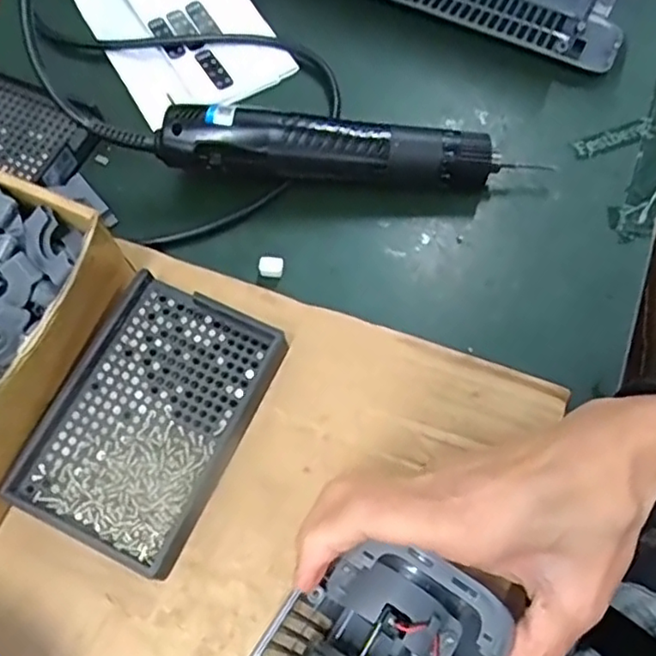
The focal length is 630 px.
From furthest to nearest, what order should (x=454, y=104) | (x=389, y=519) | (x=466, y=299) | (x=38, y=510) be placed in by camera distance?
1. (x=454, y=104)
2. (x=466, y=299)
3. (x=38, y=510)
4. (x=389, y=519)

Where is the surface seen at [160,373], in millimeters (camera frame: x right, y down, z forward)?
(-89, 24, 334)

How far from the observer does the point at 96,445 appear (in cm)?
31.9

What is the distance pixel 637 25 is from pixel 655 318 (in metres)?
0.275

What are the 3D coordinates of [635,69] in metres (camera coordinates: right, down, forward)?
(0.213, -0.179, 0.435)

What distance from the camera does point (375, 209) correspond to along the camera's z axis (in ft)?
1.273

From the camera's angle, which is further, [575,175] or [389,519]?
[575,175]

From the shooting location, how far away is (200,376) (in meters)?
0.333

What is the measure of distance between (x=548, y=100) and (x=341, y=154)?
164 mm

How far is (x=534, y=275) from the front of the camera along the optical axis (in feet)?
1.238

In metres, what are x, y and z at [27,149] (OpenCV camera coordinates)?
(-0.189, -0.112, 0.395)

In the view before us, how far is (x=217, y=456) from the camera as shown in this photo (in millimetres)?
317

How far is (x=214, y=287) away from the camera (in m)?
0.369

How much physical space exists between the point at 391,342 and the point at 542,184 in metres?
0.149

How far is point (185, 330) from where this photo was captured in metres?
0.343

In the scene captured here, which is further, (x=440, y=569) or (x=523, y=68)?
(x=523, y=68)

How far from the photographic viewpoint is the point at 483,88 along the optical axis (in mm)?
432

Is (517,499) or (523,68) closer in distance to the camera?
(517,499)

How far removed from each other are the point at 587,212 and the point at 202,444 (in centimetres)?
27.4

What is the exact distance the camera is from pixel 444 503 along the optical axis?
0.238 meters

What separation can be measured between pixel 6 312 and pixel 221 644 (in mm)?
186

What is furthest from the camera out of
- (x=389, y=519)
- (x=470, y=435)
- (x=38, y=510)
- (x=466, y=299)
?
(x=466, y=299)

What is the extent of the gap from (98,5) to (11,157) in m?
0.144
